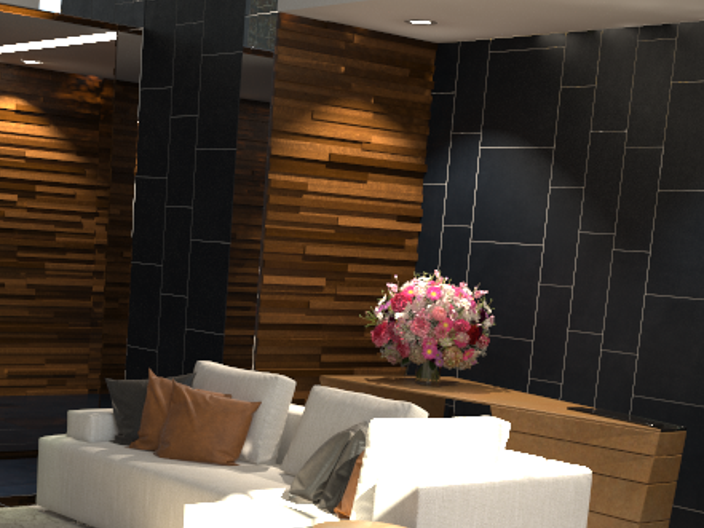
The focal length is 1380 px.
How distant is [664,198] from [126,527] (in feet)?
11.3

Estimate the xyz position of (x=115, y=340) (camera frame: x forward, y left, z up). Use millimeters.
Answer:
(9403, 1618, -521)

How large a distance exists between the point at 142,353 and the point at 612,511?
11.8ft

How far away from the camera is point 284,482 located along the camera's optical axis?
628 centimetres

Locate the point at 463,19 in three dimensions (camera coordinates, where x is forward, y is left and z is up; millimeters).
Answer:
(8158, -612, 1332)

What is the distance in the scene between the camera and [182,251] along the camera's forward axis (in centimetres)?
886

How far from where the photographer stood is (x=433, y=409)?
8764mm

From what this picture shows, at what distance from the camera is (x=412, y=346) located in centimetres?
804

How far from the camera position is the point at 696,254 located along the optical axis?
762 centimetres

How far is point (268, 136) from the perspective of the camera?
8.28 metres

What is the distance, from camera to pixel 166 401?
689 centimetres

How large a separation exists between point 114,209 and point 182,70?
113 centimetres

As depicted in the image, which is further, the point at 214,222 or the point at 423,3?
the point at 214,222

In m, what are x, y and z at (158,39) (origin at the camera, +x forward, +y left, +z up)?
(9.14, 1.25, 1.41)

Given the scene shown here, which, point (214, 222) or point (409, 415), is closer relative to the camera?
point (409, 415)

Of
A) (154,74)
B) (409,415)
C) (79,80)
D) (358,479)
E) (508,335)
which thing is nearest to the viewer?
(358,479)

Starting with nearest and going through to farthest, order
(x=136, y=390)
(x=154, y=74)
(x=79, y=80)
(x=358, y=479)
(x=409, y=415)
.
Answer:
(x=358, y=479) → (x=409, y=415) → (x=136, y=390) → (x=154, y=74) → (x=79, y=80)

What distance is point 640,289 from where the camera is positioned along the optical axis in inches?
310

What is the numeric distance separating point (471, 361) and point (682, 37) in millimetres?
2058

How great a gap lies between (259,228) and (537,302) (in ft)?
5.61

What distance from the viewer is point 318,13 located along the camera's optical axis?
8.24m

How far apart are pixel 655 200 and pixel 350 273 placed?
194cm

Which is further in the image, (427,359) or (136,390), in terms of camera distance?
(427,359)
